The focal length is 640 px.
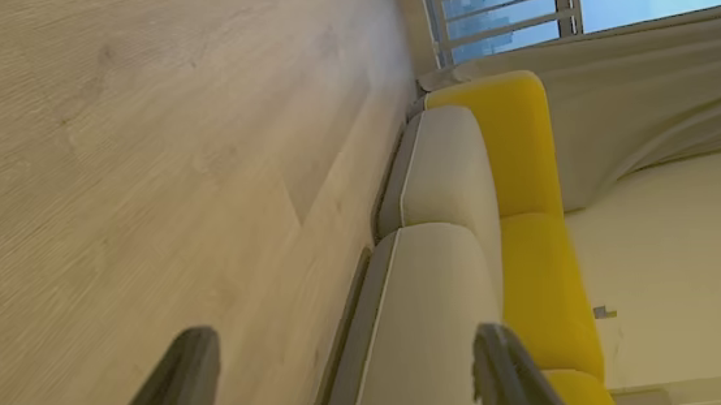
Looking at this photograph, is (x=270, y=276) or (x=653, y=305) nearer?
(x=270, y=276)

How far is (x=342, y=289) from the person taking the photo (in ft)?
5.514

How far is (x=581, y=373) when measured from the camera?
2.087 m

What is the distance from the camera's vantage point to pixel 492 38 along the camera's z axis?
403.8 centimetres

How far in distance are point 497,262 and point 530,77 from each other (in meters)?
1.149

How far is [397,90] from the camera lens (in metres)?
3.110

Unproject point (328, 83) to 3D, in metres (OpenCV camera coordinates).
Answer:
(-0.101, -0.357, 1.980)

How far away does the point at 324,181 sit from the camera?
1.730 metres

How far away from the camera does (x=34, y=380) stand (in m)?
0.639

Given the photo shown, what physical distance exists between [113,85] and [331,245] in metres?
0.876

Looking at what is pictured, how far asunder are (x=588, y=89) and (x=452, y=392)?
292.6cm

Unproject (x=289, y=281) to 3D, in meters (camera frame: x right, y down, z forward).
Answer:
(-0.154, 0.169, 1.347)

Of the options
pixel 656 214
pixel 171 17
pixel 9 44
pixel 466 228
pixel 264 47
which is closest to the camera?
pixel 9 44

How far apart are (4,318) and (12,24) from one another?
0.335m

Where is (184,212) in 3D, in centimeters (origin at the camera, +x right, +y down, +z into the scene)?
(-27.9, 1.7, 100.5)

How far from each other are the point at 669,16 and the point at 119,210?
369.5cm

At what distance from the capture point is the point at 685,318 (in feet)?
8.652

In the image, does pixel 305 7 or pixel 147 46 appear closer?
pixel 147 46

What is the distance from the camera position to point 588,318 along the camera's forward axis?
2.353 metres

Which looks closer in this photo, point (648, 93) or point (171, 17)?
point (171, 17)

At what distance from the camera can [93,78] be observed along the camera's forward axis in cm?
85.5

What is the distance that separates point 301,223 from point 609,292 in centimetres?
197.2

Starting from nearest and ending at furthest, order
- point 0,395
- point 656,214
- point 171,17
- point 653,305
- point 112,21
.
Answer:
point 0,395
point 112,21
point 171,17
point 653,305
point 656,214
